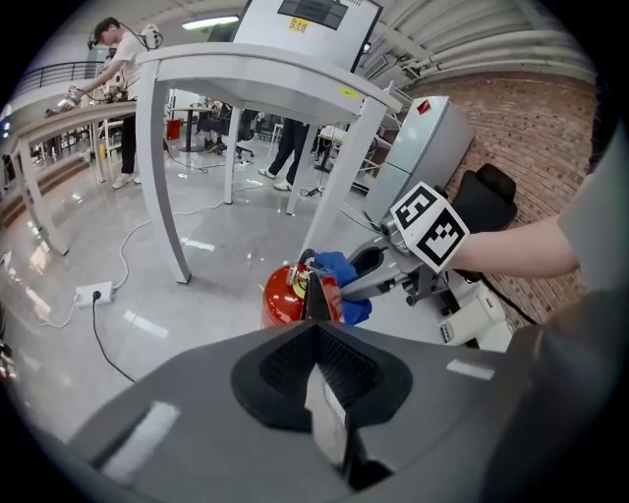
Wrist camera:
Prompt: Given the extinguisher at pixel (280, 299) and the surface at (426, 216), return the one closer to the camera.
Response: The surface at (426, 216)

